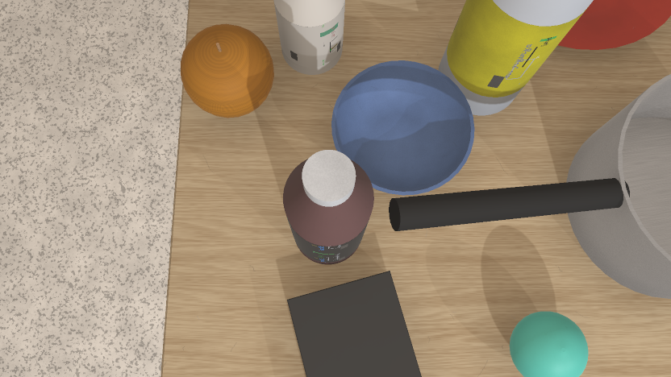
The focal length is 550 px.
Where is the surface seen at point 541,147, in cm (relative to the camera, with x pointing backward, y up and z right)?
(-49.1, 3.6, 18.5)

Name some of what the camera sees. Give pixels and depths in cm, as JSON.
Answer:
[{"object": "bowl", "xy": [404, 126], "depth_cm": 48.9}, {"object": "bottle", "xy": [328, 206], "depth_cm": 31.4}, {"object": "ball", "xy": [548, 349], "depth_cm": 39.3}]

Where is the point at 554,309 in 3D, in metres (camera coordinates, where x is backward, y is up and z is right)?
(-0.454, -0.101, 0.182)

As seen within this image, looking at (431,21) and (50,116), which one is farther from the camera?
(50,116)

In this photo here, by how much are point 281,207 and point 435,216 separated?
0.540ft

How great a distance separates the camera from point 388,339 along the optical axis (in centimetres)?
42.5

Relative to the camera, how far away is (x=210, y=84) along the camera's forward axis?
17.05 inches

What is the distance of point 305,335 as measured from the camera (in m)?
0.425

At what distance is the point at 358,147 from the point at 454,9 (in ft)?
0.558

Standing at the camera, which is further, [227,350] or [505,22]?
[227,350]

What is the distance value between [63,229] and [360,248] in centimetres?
116.7

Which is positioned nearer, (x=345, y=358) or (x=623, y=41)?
(x=345, y=358)

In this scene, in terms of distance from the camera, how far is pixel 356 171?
1.129 ft

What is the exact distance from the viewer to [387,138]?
48.6 cm

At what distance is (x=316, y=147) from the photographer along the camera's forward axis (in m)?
0.487

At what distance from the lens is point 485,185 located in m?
0.481

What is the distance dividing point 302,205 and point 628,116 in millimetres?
250

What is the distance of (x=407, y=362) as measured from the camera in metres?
0.421
